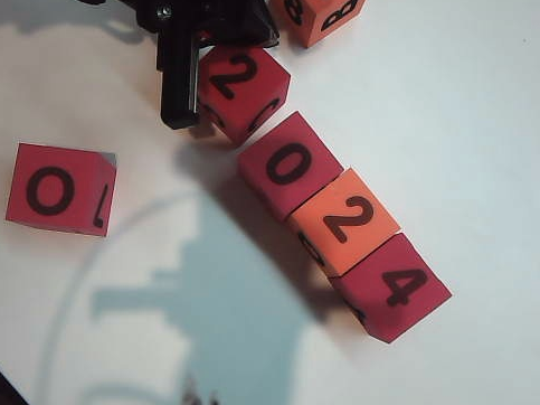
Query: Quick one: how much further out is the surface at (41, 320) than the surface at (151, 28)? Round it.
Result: ~10 cm.
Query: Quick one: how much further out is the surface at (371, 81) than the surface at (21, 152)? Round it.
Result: ~7 cm.
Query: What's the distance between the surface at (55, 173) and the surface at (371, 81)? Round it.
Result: ~24 cm.
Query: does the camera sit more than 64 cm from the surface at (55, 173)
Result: No.
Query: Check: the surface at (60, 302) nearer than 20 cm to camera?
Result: No.
